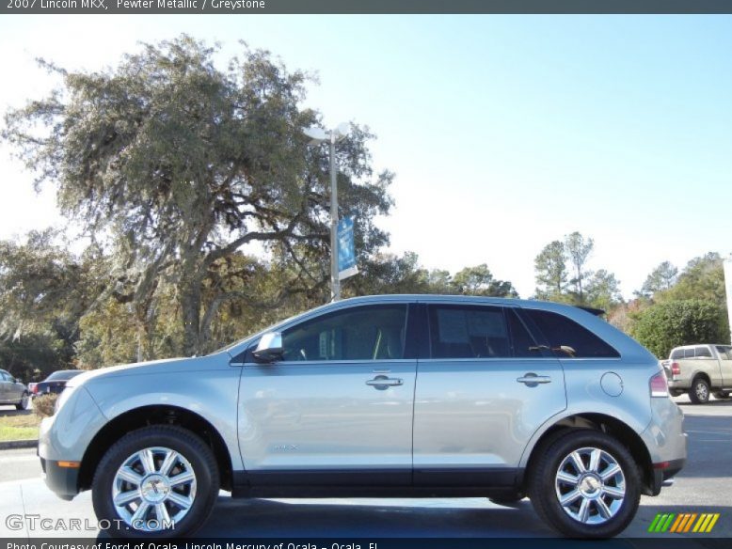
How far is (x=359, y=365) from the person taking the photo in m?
5.17

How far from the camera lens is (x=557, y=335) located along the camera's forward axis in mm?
5532

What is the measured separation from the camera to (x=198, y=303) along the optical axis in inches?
874

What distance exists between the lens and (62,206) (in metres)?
20.3

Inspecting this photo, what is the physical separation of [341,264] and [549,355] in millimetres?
9149

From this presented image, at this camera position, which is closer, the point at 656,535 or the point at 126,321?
the point at 656,535

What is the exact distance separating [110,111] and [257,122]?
4.12m

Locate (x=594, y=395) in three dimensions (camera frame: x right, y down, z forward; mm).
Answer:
(1715, 909, 5230)

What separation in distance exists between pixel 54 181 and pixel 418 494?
18784 mm

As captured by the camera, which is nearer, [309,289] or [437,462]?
[437,462]

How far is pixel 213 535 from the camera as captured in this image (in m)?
5.17

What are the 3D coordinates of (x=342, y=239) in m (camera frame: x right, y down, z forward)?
(-0.48, -0.73, 14.38)

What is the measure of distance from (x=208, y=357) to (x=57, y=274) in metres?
18.4

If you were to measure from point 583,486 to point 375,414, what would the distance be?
1617mm

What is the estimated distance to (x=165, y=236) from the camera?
68.0 feet

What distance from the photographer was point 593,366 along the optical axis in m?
5.34

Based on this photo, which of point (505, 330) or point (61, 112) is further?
point (61, 112)

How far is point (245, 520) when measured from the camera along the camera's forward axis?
5720 mm

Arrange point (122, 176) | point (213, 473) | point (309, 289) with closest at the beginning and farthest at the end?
point (213, 473)
point (122, 176)
point (309, 289)

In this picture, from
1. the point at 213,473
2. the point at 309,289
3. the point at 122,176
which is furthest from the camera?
the point at 309,289

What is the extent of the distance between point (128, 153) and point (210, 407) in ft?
50.6

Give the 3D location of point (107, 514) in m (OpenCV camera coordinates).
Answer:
(-1.76, 1.64, 4.76)

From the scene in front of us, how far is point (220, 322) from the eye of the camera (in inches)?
1053
